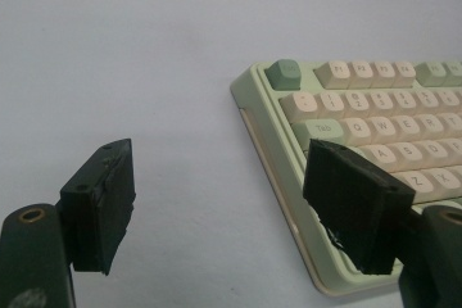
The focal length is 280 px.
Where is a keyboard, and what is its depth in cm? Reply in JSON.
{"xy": [380, 107], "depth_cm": 17.2}
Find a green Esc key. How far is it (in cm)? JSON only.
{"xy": [282, 73], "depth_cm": 17.1}
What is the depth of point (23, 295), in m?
0.05
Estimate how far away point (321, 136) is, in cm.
15.1
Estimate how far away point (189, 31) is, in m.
0.26
